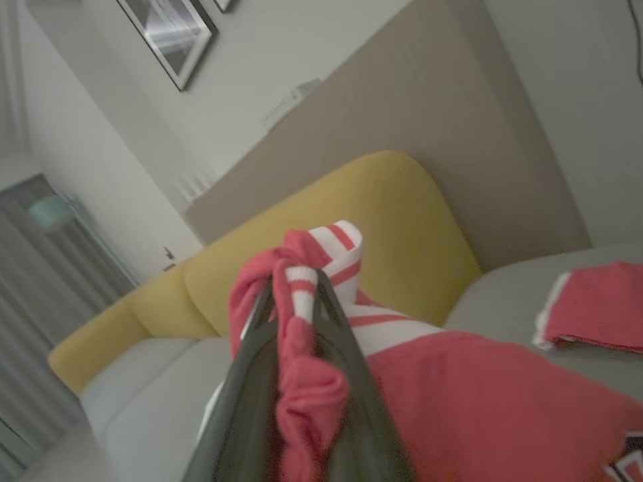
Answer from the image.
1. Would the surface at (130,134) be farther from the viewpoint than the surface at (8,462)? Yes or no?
no
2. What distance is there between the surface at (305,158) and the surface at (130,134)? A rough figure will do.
1187 millimetres
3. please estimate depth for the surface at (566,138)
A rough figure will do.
879 millimetres
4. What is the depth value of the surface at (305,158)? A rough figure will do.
1071 millimetres
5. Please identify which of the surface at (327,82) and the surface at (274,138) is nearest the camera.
the surface at (327,82)
